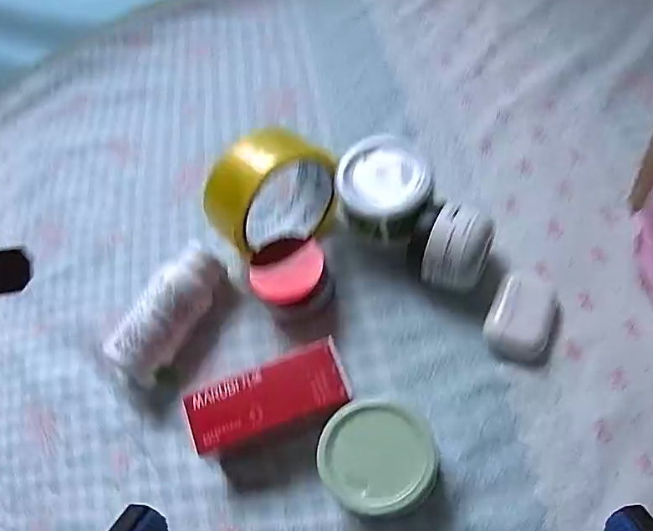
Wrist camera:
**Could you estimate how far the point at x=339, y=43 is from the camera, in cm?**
49.1

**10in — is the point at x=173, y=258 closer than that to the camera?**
No

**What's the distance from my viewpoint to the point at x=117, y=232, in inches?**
17.8

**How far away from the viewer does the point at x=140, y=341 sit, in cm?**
35.4

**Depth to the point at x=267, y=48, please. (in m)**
0.512

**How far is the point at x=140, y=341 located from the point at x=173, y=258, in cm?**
9.0

